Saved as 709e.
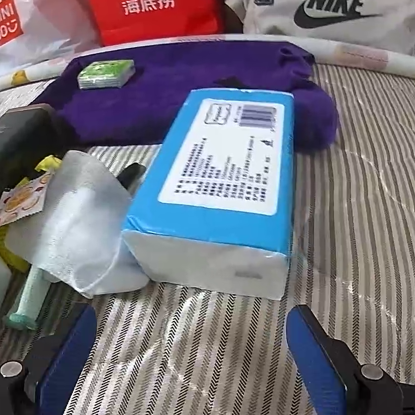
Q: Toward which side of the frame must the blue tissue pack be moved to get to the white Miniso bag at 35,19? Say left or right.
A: left
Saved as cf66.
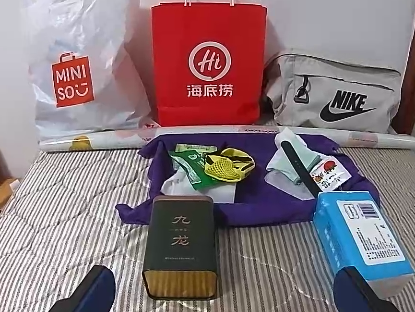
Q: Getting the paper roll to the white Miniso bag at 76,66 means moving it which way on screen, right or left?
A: left
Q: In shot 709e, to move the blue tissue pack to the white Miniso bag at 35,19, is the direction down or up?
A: up
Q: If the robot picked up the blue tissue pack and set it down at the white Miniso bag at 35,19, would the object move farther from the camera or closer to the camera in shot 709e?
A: farther
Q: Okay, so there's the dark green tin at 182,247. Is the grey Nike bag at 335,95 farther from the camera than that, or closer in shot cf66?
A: farther
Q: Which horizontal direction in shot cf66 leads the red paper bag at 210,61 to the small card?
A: right
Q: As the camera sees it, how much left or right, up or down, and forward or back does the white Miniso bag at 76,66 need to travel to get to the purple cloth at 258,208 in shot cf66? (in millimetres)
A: 326 millimetres to the right, then 256 millimetres down, then 56 millimetres back
